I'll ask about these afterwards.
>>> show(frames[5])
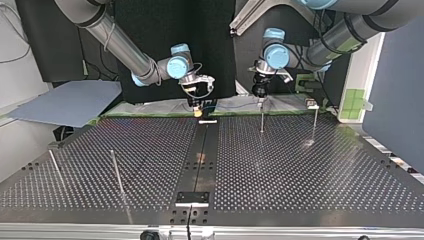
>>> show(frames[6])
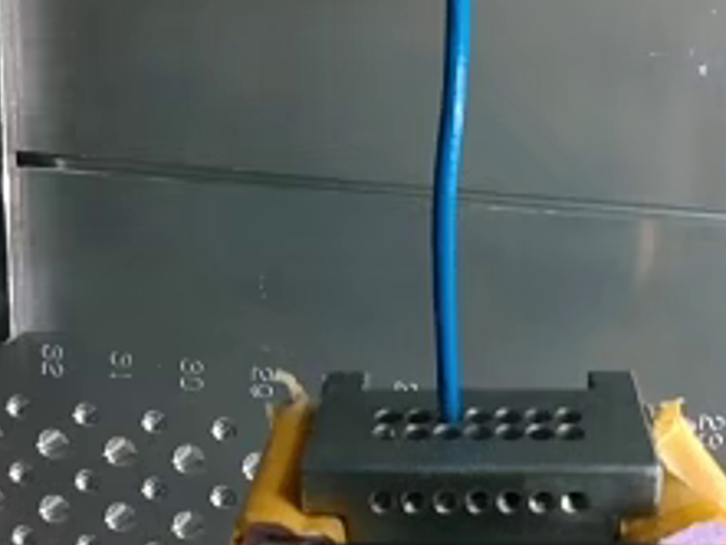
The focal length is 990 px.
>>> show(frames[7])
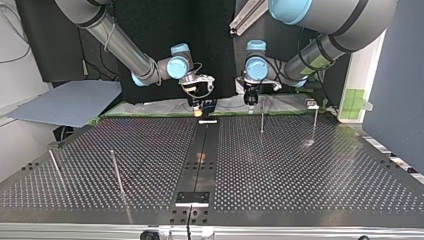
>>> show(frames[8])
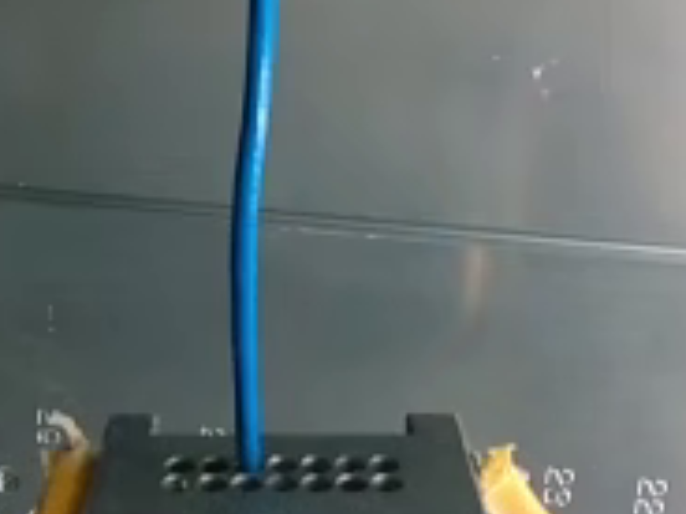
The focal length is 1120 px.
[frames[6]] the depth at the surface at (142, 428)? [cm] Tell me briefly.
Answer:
Close to 28.3 cm.
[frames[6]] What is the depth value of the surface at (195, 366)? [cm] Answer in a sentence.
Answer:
It's about 27.6 cm away.
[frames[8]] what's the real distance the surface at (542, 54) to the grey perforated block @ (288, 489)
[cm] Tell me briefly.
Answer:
~14.8 cm
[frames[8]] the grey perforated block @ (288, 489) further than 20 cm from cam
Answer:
No.
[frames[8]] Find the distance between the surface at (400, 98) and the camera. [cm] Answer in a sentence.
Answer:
The camera is 24.5 cm from the surface at (400, 98).
